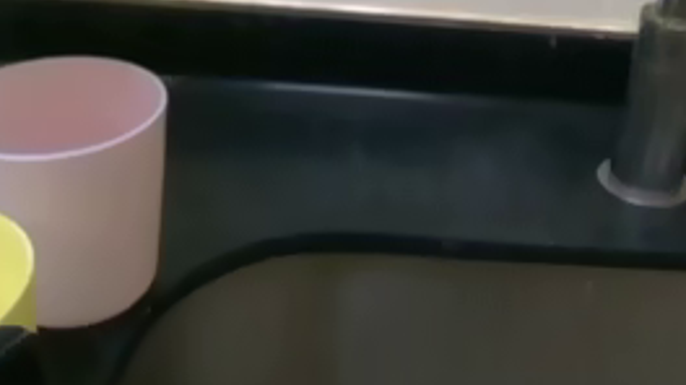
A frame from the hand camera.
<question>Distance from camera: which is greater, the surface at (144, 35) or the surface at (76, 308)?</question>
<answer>surface at (144, 35)</answer>
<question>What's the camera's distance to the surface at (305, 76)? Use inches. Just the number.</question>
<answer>20.2</answer>
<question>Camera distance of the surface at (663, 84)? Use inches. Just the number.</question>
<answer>14.8</answer>
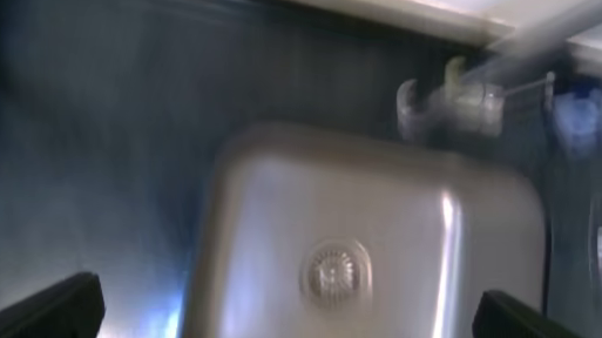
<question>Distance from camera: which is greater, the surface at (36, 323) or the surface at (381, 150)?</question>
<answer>surface at (381, 150)</answer>
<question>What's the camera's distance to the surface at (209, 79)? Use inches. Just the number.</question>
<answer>16.3</answer>
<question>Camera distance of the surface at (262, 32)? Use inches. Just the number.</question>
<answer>17.0</answer>
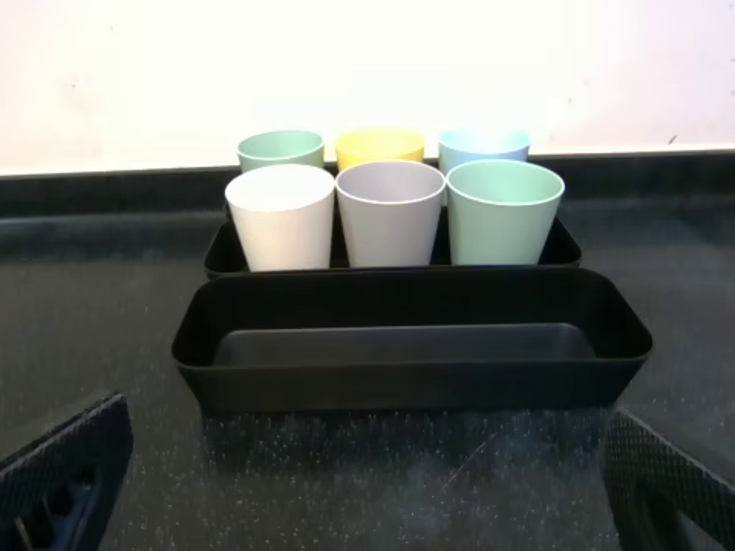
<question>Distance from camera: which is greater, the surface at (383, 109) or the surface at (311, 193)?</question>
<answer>surface at (383, 109)</answer>
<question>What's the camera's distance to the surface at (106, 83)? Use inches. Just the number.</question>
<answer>18.4</answer>
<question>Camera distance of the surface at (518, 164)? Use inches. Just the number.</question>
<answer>14.6</answer>
